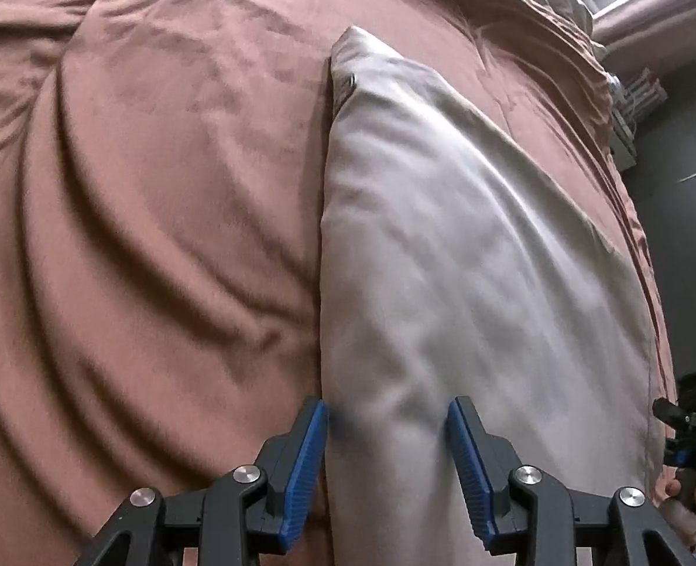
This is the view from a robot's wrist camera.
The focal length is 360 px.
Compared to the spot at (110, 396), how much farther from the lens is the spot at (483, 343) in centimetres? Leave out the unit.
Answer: 4.7
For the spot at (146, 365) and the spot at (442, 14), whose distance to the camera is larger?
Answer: spot at (442, 14)
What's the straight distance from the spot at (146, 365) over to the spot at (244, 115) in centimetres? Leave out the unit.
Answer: 11.8
